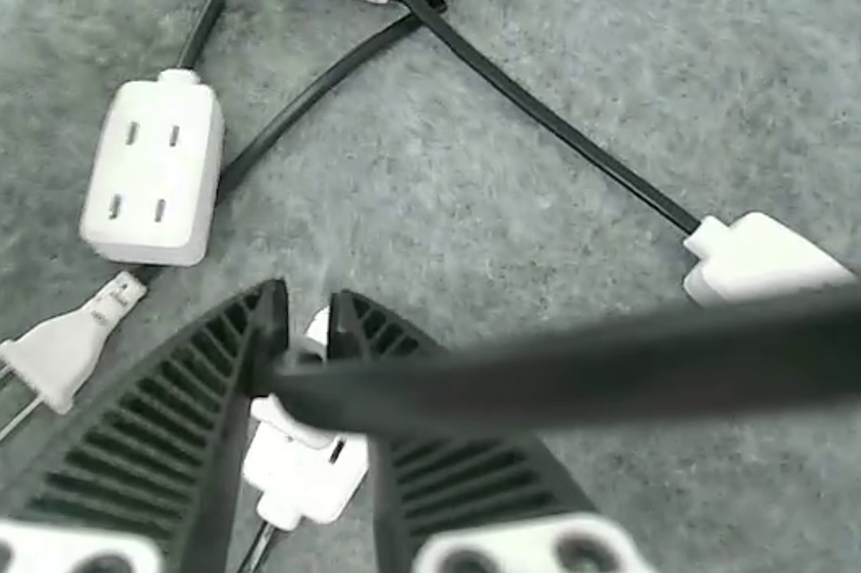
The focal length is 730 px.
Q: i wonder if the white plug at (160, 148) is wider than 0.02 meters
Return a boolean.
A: true
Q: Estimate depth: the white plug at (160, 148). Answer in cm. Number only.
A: 20.3
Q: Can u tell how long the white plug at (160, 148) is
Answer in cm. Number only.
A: 5.8
